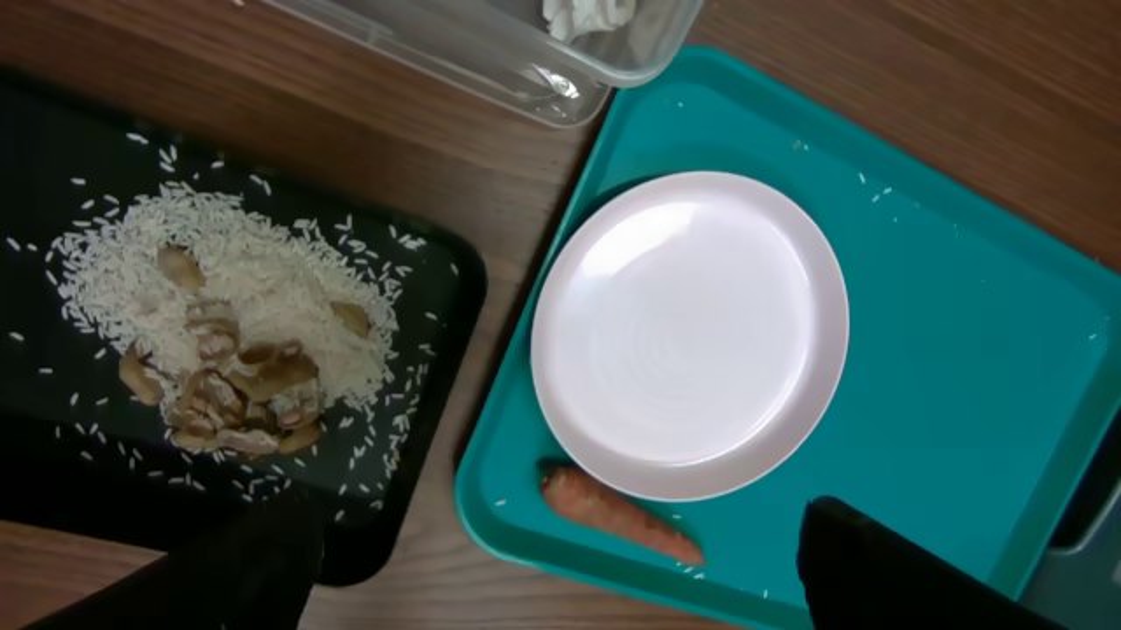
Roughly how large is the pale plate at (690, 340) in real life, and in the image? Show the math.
True span ~ 18.9 cm
Opposite edges: (690, 174), (690, 499)
Span in pixels = 499 - 174 = 325 px
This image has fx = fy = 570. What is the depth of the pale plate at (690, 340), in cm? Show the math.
Distance = focal length * true span / span in pixels = 570 * 18.9 / 325 = 33.1 cm
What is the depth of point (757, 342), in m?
0.340
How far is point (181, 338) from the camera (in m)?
0.274
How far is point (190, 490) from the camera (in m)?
0.294
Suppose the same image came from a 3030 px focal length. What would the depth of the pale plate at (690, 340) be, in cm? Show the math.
Distance = focal length * true span / span in pixels = 3030 * 18.9 / 325 = 176.2 cm
